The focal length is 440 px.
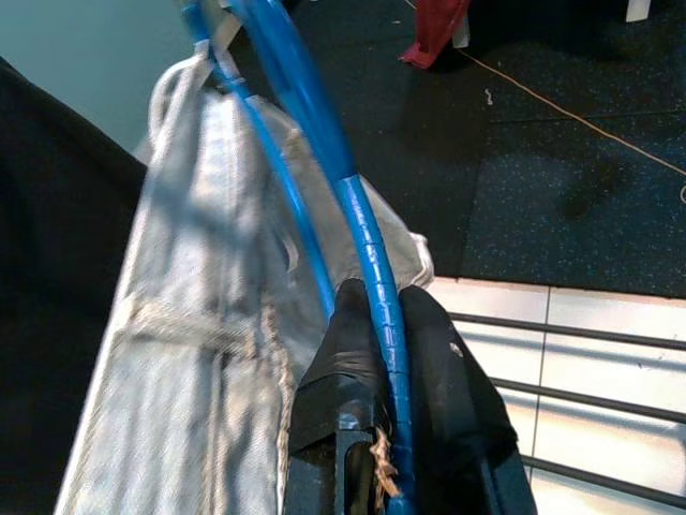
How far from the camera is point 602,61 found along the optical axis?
1.092 metres

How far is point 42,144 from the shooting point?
480mm

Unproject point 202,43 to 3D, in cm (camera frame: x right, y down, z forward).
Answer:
(-5.7, -8.4, 17.2)

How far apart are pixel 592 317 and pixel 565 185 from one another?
0.308 m

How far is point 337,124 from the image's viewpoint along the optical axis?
0.317ft

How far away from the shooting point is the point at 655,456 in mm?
685

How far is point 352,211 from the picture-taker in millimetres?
90

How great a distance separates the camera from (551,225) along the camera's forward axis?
926 millimetres

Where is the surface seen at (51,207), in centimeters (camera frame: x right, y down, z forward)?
(-32.7, -5.1, 48.3)

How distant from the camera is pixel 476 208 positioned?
3.317ft

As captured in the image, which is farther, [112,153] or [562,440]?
[562,440]

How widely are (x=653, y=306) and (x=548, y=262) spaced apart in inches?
7.67

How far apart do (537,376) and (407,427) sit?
842mm

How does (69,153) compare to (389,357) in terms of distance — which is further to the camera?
(69,153)

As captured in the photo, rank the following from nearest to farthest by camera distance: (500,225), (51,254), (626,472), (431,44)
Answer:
(51,254) → (626,472) → (500,225) → (431,44)

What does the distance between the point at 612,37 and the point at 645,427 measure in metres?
0.967

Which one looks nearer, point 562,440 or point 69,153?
point 69,153

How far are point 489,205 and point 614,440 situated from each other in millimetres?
523

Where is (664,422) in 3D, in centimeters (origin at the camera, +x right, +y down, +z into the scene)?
(52.5, 27.7, 70.2)

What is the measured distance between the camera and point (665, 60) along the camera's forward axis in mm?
1026

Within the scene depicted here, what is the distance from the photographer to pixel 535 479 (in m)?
0.716

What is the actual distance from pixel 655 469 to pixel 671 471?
20mm

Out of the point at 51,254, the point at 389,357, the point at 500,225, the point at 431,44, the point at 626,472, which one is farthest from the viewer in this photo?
the point at 431,44
